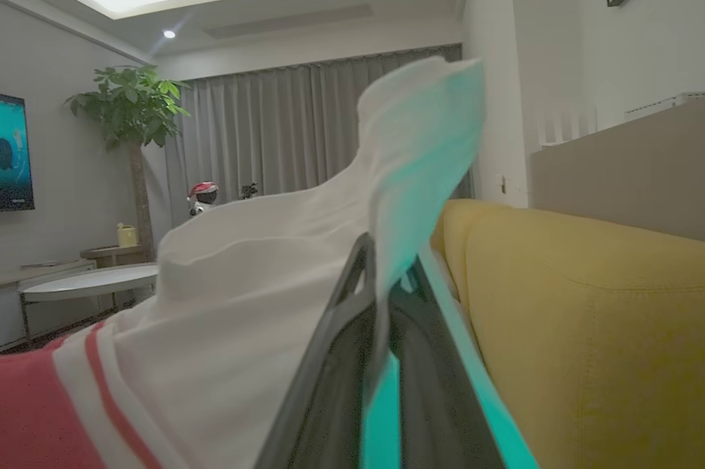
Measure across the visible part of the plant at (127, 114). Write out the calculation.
Real size ≈ 63.1 cm
Opposite edges: (124, 66), (129, 144)
Apparent size = √((129 − 124)² + (144 − 66)²) = 78 px
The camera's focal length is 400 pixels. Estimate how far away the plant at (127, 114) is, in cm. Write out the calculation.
Distance from the camera = focal length × real size ÷ apparent size = 400 × 63.1 ÷ 78 = 323.6 cm
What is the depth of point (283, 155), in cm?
389.8
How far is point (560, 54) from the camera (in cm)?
170.8
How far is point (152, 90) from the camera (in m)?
3.229
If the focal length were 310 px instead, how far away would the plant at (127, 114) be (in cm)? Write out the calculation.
Distance from the camera = focal length × real size ÷ apparent size = 310 × 63.1 ÷ 78 = 250.8 cm
